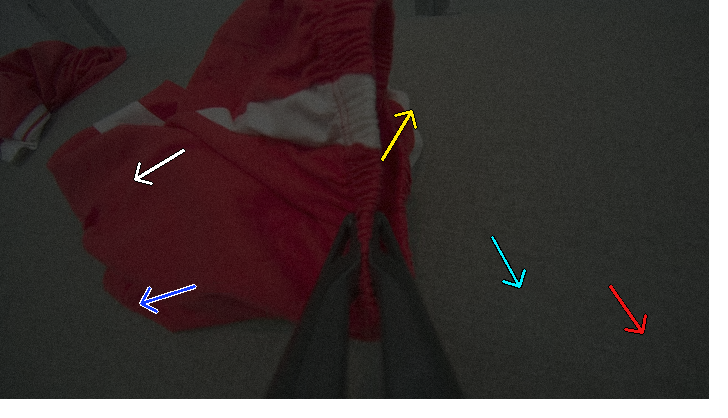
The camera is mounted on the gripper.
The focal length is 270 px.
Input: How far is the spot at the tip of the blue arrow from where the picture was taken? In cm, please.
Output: 14
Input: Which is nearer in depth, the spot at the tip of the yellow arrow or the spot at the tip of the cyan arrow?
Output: spot at the tip of the cyan arrow
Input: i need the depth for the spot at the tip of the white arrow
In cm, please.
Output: 13
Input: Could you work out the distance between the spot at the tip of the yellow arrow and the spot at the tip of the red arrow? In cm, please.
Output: 15
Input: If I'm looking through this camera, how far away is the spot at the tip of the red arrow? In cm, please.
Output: 9
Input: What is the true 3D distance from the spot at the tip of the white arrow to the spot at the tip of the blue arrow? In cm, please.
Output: 7
